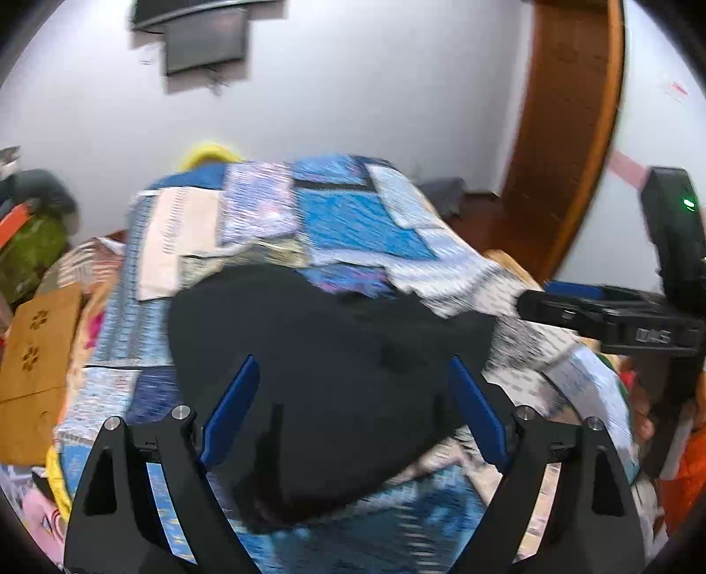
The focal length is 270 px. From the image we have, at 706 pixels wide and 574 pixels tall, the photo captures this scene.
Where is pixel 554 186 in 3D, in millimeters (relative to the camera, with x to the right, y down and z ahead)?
(1430, -702, 1452)

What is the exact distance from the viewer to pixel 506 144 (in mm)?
1714

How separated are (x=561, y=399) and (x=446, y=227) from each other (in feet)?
1.662

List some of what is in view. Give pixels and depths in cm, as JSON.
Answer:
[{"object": "soft patchwork quilt", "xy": [366, 220], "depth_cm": 60.4}]

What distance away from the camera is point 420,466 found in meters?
0.199

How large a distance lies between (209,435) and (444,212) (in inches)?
63.40

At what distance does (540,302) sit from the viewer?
136mm

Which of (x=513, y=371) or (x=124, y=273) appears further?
(x=124, y=273)

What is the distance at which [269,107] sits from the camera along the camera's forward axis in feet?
3.527

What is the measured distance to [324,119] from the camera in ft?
4.033

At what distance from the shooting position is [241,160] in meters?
1.206

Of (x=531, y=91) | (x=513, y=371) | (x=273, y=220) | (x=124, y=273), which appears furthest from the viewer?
(x=531, y=91)

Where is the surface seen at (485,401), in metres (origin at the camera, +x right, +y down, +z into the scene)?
(0.044, 0.039, 0.077)

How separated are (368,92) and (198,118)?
890 millimetres

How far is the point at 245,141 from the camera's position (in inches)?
45.17

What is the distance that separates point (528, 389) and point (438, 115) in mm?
1711

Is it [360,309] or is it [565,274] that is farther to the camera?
[565,274]

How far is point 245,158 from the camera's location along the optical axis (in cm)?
121.0
